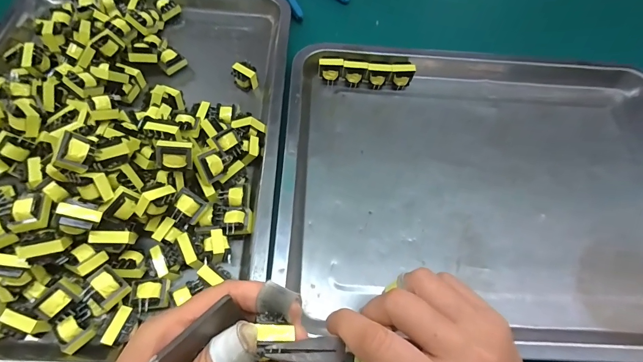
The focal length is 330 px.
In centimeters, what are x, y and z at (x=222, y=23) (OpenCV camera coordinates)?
(-11.4, -18.1, 38.5)

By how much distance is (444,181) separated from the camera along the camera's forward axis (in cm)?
31.4

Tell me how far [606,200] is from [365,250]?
237mm

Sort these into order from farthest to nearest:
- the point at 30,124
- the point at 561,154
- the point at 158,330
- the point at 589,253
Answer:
the point at 561,154 → the point at 589,253 → the point at 30,124 → the point at 158,330

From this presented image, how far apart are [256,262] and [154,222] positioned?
0.08 metres

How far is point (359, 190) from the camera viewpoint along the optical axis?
0.987 feet

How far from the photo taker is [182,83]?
344mm

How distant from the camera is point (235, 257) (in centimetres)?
26.7

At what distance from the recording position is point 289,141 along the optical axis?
29.2 centimetres

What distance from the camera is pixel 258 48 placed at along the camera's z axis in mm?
371

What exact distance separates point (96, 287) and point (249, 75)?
0.720 feet

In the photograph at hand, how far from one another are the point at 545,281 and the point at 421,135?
16.5cm

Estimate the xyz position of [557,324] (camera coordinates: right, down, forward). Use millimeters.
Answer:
(180, 109, 255)

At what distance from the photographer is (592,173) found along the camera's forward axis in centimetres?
32.6

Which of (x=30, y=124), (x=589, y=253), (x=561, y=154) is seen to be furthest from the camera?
(x=561, y=154)

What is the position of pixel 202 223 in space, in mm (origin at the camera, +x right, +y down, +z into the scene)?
(-93, 33, 262)

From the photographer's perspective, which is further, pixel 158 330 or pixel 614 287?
pixel 614 287

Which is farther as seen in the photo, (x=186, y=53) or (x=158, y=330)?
(x=186, y=53)

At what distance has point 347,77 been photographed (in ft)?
1.13

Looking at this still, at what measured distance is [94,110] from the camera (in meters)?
0.26

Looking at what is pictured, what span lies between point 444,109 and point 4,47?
0.46 metres

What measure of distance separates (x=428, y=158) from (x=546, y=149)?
121 millimetres

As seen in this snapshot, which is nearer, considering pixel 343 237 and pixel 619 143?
pixel 343 237
